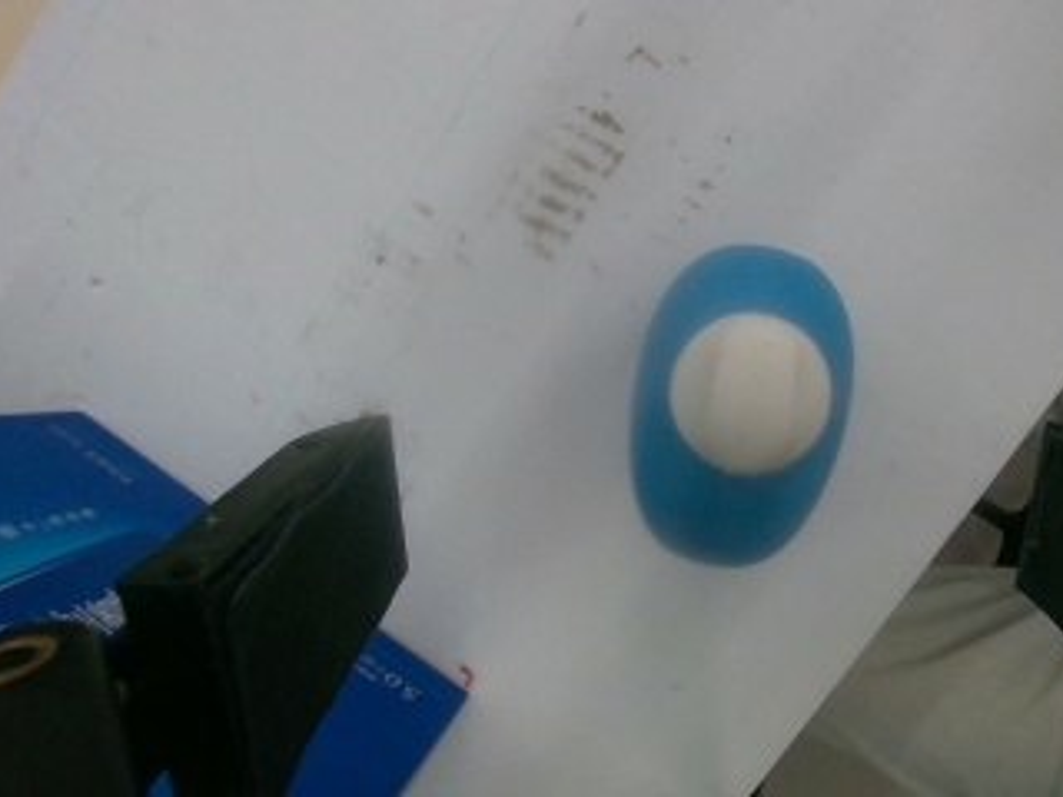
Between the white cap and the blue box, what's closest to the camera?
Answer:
The white cap
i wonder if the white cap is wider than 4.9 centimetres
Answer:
No
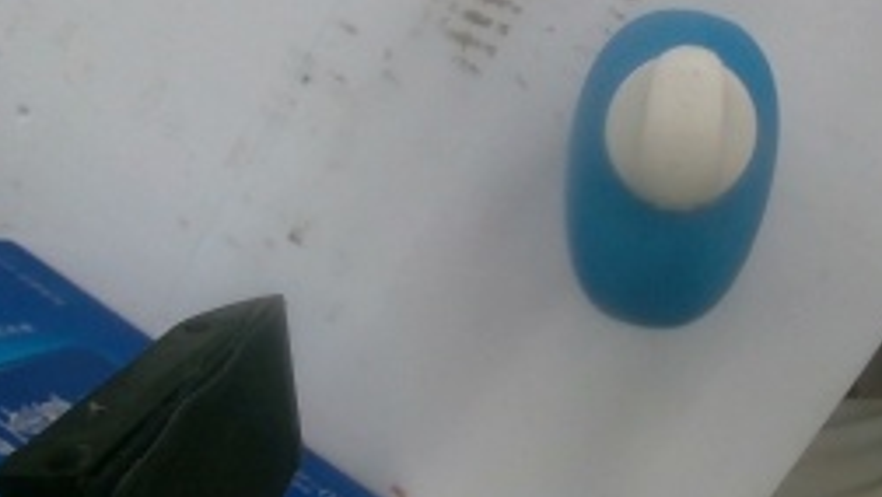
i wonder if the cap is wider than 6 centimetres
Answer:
No
